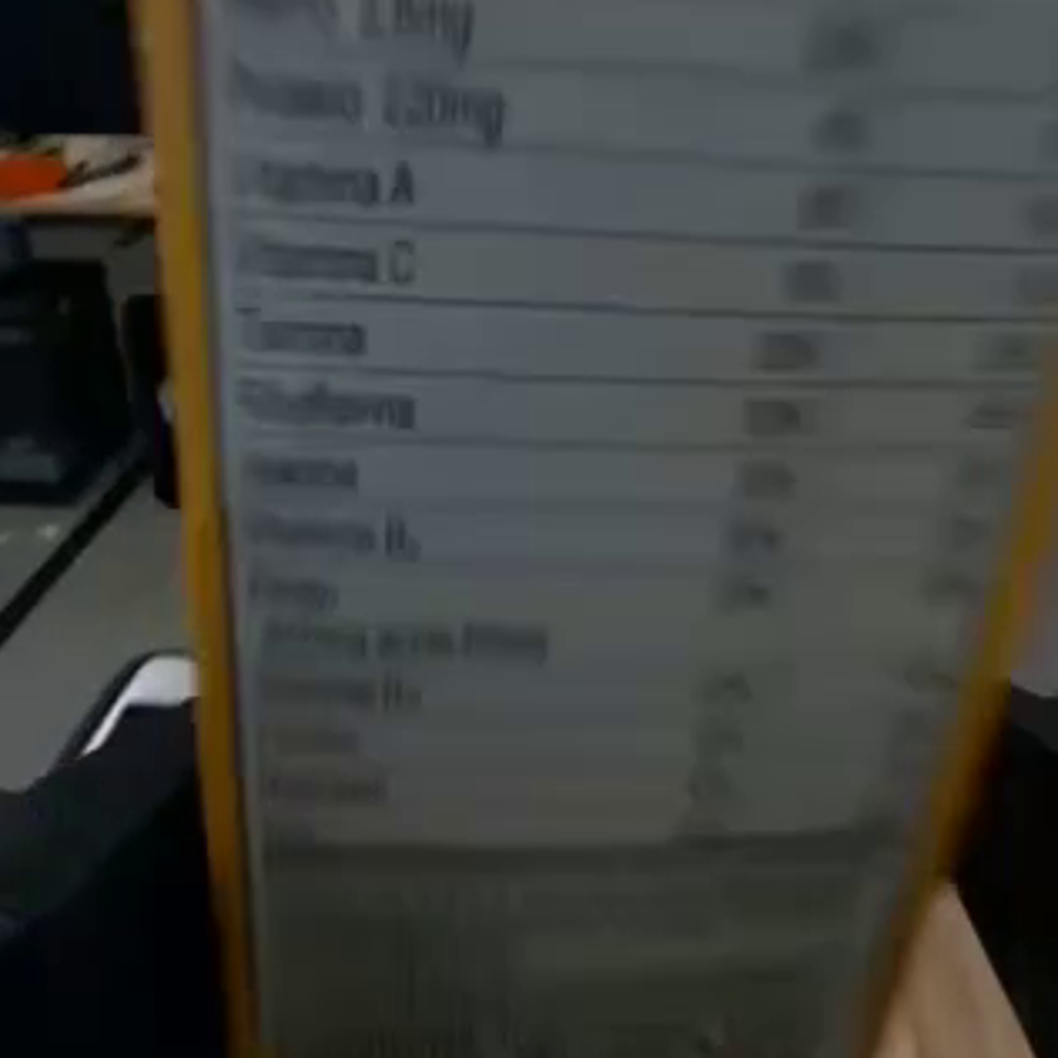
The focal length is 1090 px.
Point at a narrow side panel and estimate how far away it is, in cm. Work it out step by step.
Location: (597, 523)
Opposite edges: (189, 522), (1046, 522)
Size in the image = 1046 − 189 = 857 px
True size ≈ 5.5 cm
Distance from the camera = focal length × true size / size in the image = 1090 × 5.5 / 857 = 7.0 cm
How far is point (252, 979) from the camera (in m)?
0.08
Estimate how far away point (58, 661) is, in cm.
221.5
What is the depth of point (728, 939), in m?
0.08
